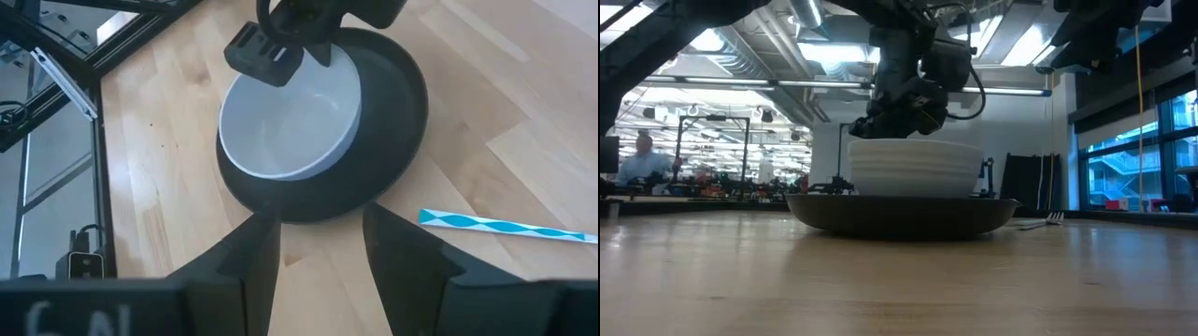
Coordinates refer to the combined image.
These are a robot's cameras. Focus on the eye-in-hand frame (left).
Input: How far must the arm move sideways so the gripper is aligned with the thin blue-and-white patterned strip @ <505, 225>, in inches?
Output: Right: 6.6 inches.
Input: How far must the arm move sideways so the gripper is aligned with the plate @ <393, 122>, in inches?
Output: Right: 3.6 inches.
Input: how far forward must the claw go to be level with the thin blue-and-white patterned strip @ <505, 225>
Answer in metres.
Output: 0.129 metres.
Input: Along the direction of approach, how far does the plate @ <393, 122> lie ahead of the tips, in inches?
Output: 9.0 inches.
